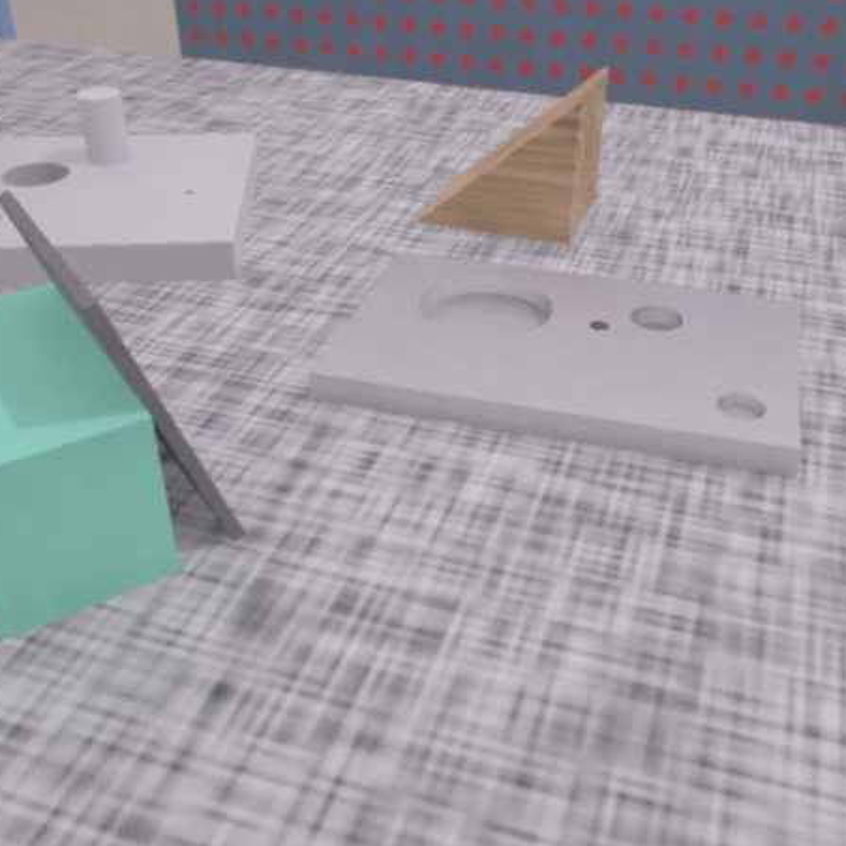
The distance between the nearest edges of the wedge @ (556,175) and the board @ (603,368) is 2 inches.
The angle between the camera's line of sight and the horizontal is 35°.
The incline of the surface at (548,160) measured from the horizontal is 90°.
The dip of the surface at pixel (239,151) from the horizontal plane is 1°.
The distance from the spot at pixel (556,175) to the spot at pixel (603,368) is 5 inches.
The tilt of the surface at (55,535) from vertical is 0°.
